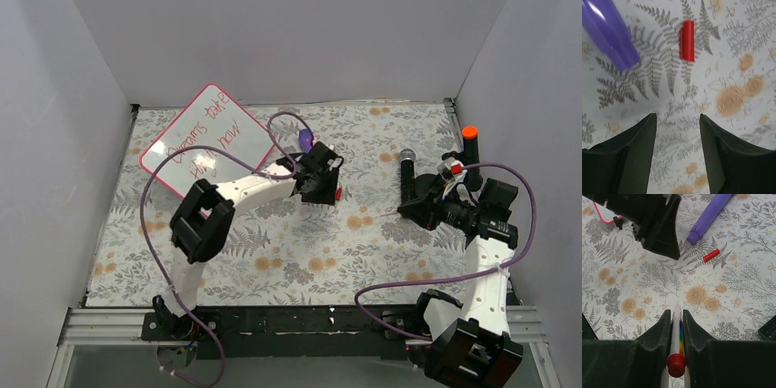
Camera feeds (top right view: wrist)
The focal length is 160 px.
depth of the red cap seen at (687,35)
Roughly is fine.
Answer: 0.16 metres
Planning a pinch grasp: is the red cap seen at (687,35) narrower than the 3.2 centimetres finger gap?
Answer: Yes
